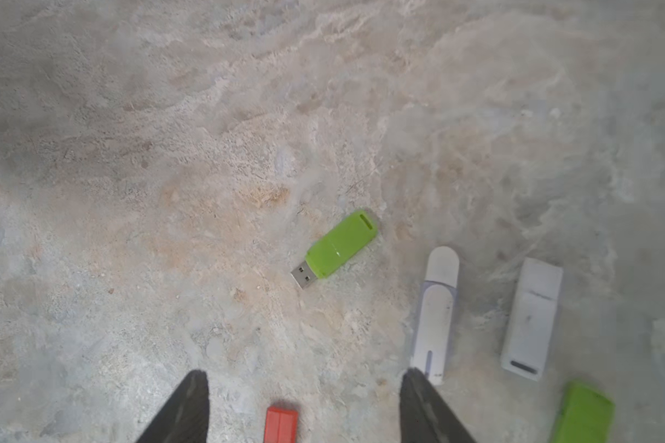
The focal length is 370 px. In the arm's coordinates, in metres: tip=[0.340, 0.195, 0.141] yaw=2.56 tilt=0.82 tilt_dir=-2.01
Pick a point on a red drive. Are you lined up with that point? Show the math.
Red drive: pixel (280, 426)
Spot straight below the gripper: (338, 349)
Error right in the picture ≈ -0.033 m
Error up in the picture ≈ -0.037 m
Picture right, in the arm's axes = (cos(yaw), sin(yaw)) = (cos(2.56), sin(2.56)) = (-0.836, 0.549)
Picture up, in the arm's axes = (-sin(yaw), cos(yaw)) = (-0.549, -0.836)
Move = error right · picture right + error up · picture up = -0.033 · (-0.836, 0.549) + (-0.037) · (-0.549, -0.836) = (0.048, 0.013) m
Target = tip + move = (0.340, 0.195) + (0.048, 0.013) = (0.388, 0.208) m
Distance to move = √(0.048² + 0.013²) = 0.050 m
Lined up (within 0.02 m)? 0.050 ≥ 0.02, so no
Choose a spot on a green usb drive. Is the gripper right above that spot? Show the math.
Green usb drive: pixel (349, 237)
Spot straight below the gripper: (338, 349)
Error right in the picture ≈ 0.009 m
Error up in the picture ≈ 0.059 m
Picture right, in the arm's axes = (cos(yaw), sin(yaw)) = (cos(2.56), sin(2.56)) = (-0.836, 0.549)
Picture up, in the arm's axes = (-sin(yaw), cos(yaw)) = (-0.549, -0.836)
Move = error right · picture right + error up · picture up = 0.009 · (-0.836, 0.549) + 0.059 · (-0.549, -0.836) = (-0.040, -0.044) m
Target = tip + move = (0.340, 0.195) + (-0.040, -0.044) = (0.300, 0.151) m
Distance to move = √((-0.040)² + (-0.044)²) = 0.059 m
Lined up (within 0.02 m)? 0.059 ≥ 0.02, so no
